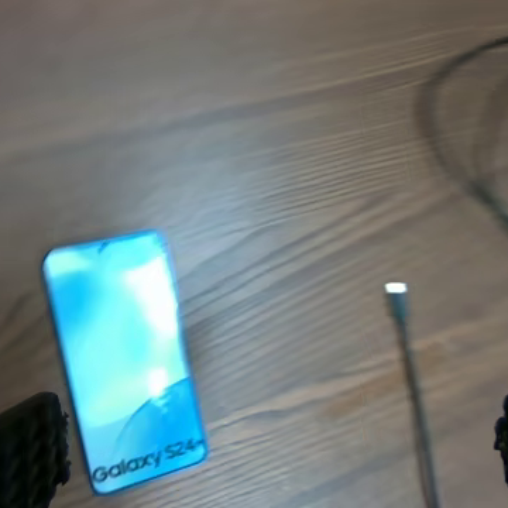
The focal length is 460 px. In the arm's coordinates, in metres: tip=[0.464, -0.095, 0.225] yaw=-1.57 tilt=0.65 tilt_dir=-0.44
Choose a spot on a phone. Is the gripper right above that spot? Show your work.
Phone: at (107, 275)
Where the gripper would land: (166, 342)
Error right in the picture ≈ -0.039 m
Error up in the picture ≈ 0.043 m
Picture right, in the arm's axes = (cos(yaw), sin(yaw)) = (cos(-1.57), sin(-1.57)) = (0.001, -1.000)
Picture up, in the arm's axes = (-sin(yaw), cos(yaw)) = (1.000, 0.001)
Move = error right · picture right + error up · picture up = -0.039 · (0.001, -1.000) + 0.043 · (1.000, 0.001) = (0.043, 0.039) m
Goal = tip + move = (0.464, -0.095) + (0.043, 0.039) = (0.507, -0.056) m
Distance to move = √(0.043² + 0.039²) = 0.058 m
Lined up (within 0.02 m)? 0.058 ≥ 0.02, so no
